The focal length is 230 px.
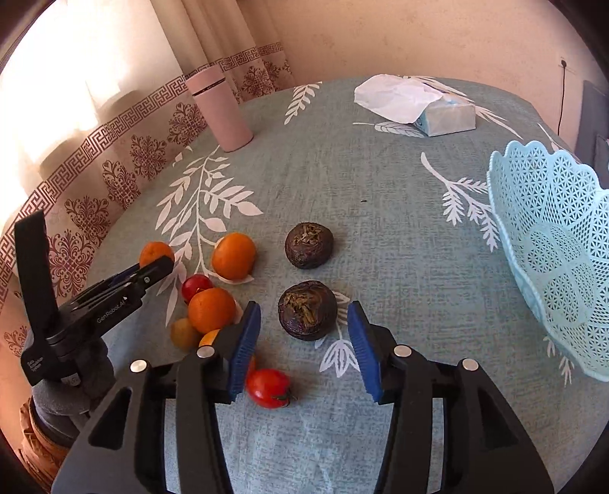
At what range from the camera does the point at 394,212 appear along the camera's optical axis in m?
0.194

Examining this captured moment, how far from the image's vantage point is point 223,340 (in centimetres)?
8.5

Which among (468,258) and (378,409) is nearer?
(378,409)

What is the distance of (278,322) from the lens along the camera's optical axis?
0.166 metres

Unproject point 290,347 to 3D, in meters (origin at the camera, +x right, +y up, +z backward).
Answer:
(-0.008, -0.068, -0.151)

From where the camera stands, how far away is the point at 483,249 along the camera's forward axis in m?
0.145

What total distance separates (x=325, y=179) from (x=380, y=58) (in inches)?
39.16

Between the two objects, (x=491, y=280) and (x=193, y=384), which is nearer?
(x=193, y=384)

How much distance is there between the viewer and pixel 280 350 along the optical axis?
15.1cm

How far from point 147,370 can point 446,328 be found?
161 mm

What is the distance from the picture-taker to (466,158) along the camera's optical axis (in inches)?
8.07

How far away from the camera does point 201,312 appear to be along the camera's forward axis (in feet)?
0.501

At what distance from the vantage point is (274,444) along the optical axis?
108mm

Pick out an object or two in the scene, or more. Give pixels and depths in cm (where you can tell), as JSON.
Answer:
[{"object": "light blue lattice basket", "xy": [552, 243]}, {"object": "red tomato", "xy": [269, 388], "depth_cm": 11.7}, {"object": "small red fruit", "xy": [196, 286]}, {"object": "dark brown fruit", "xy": [307, 310], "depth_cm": 13.9}]

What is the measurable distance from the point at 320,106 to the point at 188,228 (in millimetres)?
311

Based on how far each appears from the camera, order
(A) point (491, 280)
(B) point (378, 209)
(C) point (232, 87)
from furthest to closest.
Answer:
(C) point (232, 87) > (B) point (378, 209) > (A) point (491, 280)

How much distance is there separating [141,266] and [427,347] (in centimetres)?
25.6

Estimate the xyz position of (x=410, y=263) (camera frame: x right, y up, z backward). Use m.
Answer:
(0.081, -0.011, -0.161)
